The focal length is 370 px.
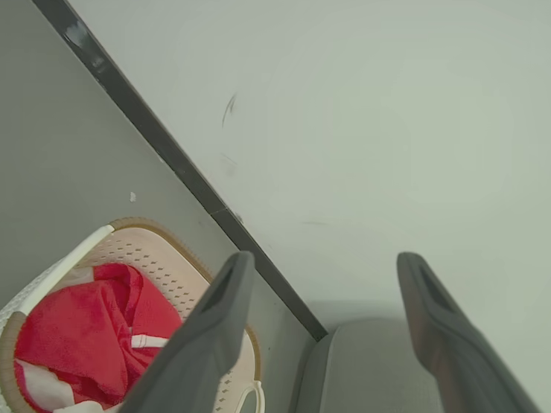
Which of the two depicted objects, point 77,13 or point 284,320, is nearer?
point 77,13

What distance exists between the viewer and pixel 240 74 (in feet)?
1.86

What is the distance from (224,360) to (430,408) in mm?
620

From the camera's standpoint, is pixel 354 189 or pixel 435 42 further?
pixel 354 189

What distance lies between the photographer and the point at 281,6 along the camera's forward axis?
1.619 ft

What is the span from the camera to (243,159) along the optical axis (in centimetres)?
65.9

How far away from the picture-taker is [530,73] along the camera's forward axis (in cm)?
44.1

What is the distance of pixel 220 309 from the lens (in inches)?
3.66

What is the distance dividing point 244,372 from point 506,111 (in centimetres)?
52.0

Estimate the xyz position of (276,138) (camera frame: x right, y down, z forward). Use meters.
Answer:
(0.003, -0.113, 0.616)

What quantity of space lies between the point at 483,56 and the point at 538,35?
0.224ft

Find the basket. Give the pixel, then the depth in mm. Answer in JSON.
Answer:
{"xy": [6, 326], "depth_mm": 297}

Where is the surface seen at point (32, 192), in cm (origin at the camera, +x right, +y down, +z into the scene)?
(-30.0, -1.7, 49.9)

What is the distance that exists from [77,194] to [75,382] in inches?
10.38

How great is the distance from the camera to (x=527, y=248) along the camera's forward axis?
23.46 inches

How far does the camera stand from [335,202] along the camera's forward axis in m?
0.66

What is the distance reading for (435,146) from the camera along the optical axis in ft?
1.77

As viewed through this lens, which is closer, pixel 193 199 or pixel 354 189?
pixel 354 189
